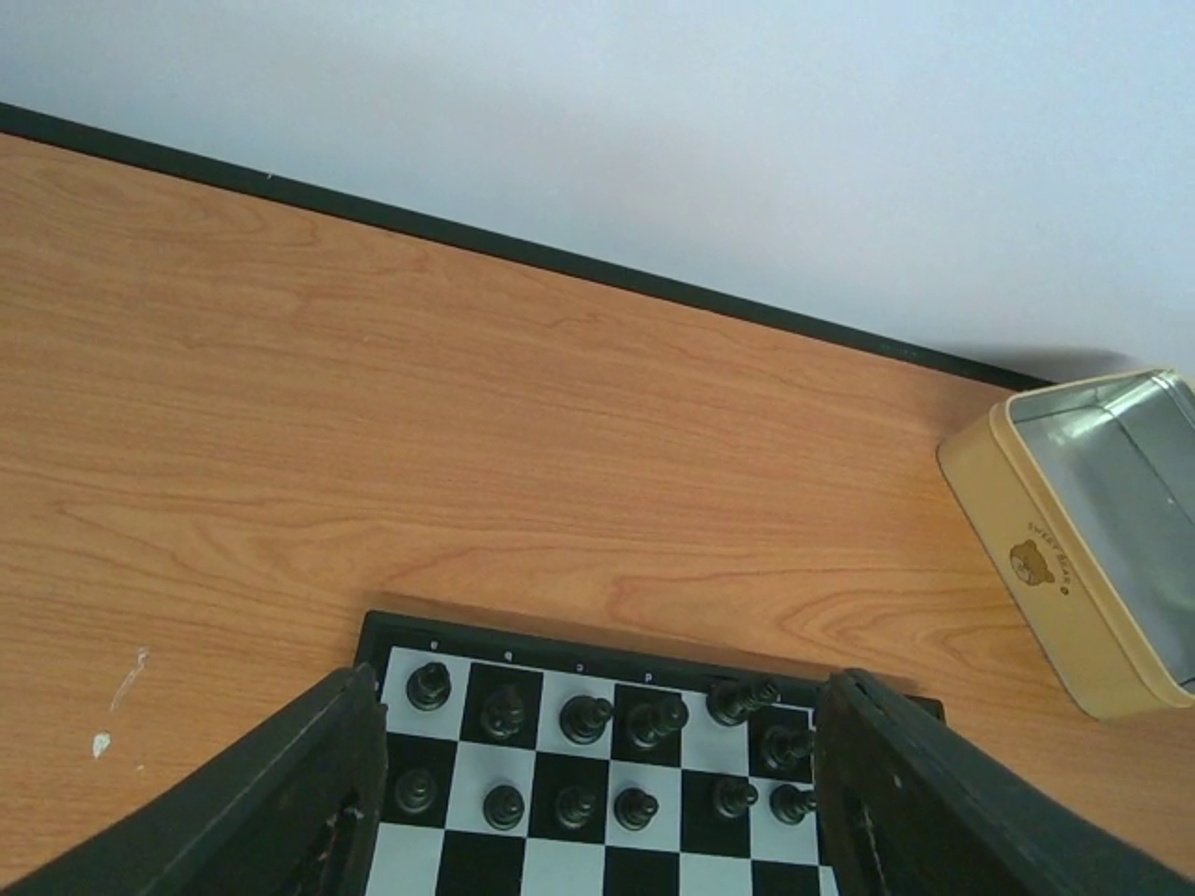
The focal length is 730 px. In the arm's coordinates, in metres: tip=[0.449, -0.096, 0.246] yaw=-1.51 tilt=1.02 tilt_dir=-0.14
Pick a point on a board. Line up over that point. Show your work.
Board: pixel (441, 850)
Spot straight below the gripper: (425, 834)
Offset right in the picture ≈ 0.007 m
Offset up in the picture ≈ -0.005 m
Picture right, in the arm's axes = (cos(yaw), sin(yaw)) = (cos(-1.51), sin(-1.51)) = (0.061, -0.998)
Picture up, in the arm's axes = (-sin(yaw), cos(yaw)) = (0.998, 0.061)
Move = offset right × picture right + offset up × picture up = 0.007 × (0.061, -0.998) + (-0.005) × (0.998, 0.061) = (-0.005, -0.007) m
New position = tip + move = (0.449, -0.096) + (-0.005, -0.007) = (0.444, -0.103) m
Distance to move = √((-0.005)² + (-0.007)²) = 0.009 m
Lined up to begin with (within 0.02 m)? 0.009 < 0.02, so yes
